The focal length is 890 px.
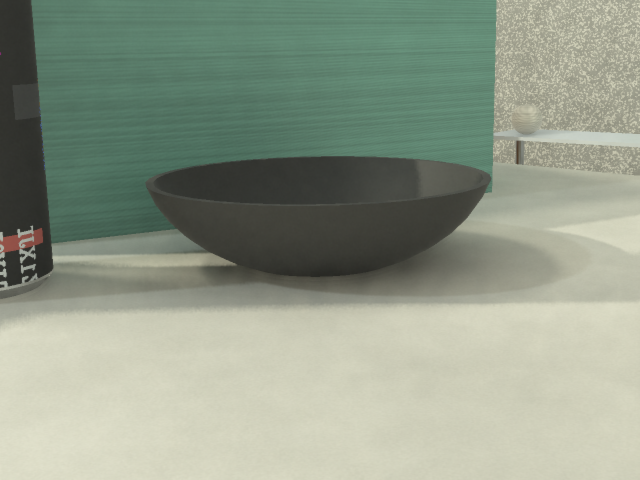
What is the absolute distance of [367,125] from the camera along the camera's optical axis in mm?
460

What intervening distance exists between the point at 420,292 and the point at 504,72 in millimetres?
2740

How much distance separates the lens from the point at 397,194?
0.393 meters

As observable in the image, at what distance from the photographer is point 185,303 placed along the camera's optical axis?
29.5 centimetres

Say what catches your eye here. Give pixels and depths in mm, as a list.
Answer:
- bowl (318, 226): 288 mm

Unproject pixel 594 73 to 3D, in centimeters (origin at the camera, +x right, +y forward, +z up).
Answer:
(84.5, 272.7, 51.3)

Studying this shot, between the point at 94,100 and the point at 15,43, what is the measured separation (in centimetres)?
9.7

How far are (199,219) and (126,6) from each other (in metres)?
0.136

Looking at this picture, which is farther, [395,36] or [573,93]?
[573,93]

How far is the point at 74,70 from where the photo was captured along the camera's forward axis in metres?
0.383

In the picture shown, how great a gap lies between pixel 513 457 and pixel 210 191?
23.1cm

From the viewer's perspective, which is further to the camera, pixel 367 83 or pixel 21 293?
pixel 367 83

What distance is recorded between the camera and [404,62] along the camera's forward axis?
0.464 meters

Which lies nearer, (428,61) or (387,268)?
(387,268)

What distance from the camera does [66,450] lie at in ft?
0.614

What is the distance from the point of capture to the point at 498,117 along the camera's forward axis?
296.3cm

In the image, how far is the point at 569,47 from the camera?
2764mm

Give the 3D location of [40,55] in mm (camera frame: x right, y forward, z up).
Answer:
(-118, 375, 78)
